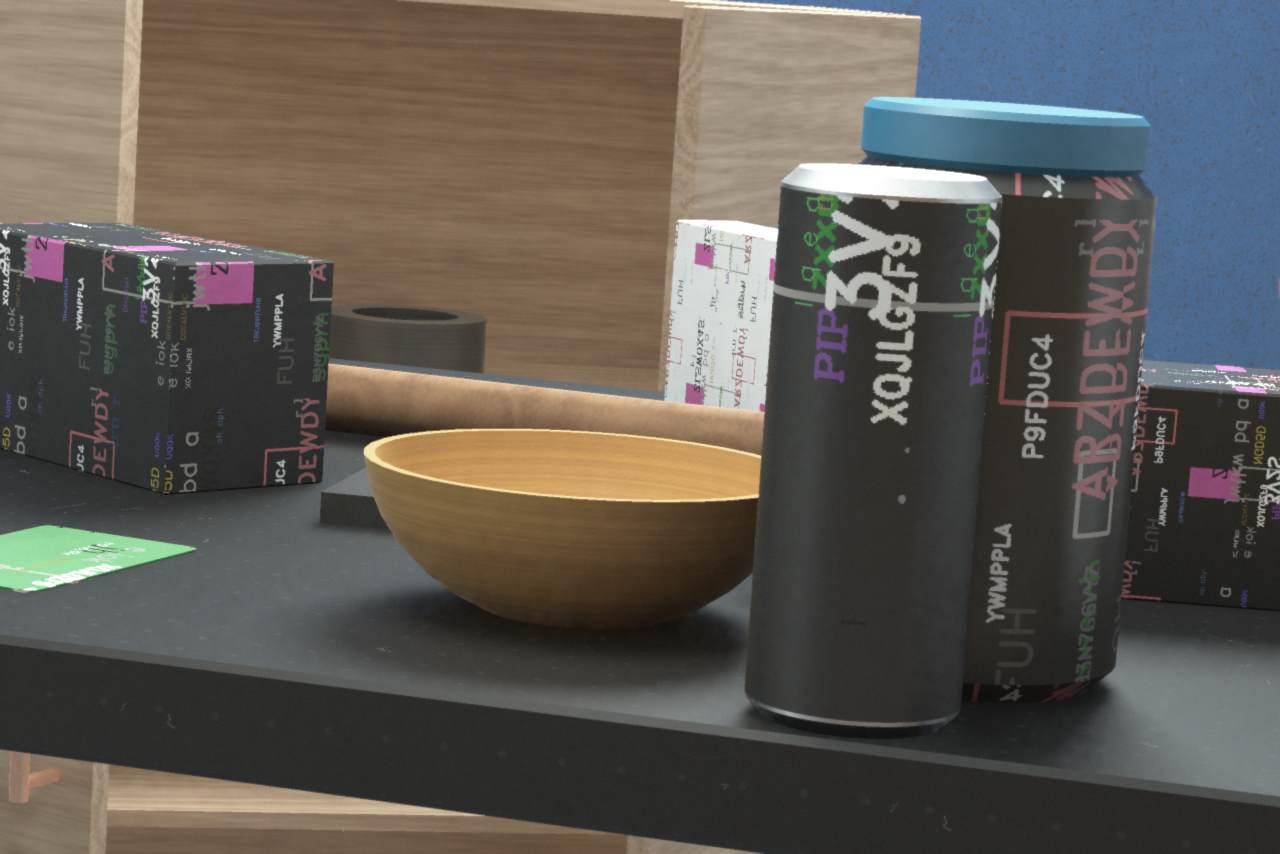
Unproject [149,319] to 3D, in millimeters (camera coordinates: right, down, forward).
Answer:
(-159, -35, 1035)

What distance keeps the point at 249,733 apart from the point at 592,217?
5.345ft

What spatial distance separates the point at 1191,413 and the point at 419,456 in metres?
0.232

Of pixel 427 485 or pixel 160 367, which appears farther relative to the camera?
pixel 160 367

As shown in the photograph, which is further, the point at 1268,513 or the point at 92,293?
the point at 92,293

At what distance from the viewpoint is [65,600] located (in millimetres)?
859

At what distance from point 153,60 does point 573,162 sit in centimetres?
32.1

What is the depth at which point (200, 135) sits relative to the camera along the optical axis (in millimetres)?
2345

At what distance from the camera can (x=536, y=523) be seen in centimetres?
83.1

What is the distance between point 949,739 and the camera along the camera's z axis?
76.6cm

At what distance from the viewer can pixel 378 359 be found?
2.205 metres

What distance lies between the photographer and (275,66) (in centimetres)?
234.8

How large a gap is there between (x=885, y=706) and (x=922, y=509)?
4.8 centimetres

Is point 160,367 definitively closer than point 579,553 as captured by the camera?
No

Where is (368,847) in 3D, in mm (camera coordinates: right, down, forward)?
(-209, 323, 2449)

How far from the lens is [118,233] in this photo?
1.114 metres

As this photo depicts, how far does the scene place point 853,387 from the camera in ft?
2.448
